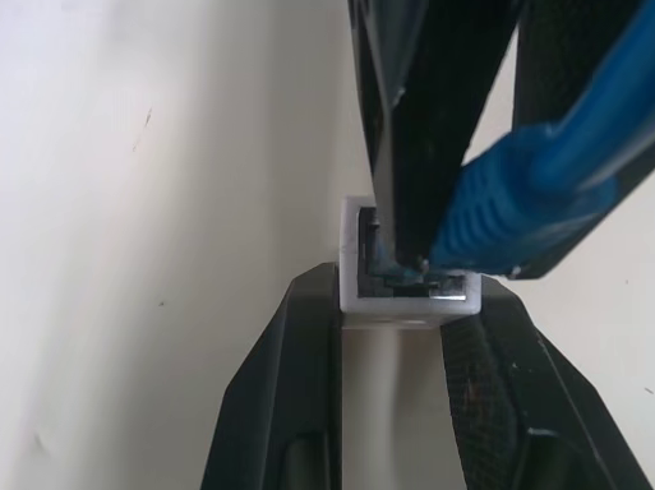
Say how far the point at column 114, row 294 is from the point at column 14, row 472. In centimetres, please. 3.7
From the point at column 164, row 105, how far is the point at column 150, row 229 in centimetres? 3.3
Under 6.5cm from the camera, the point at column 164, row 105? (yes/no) No
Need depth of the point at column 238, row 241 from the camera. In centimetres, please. 11.1
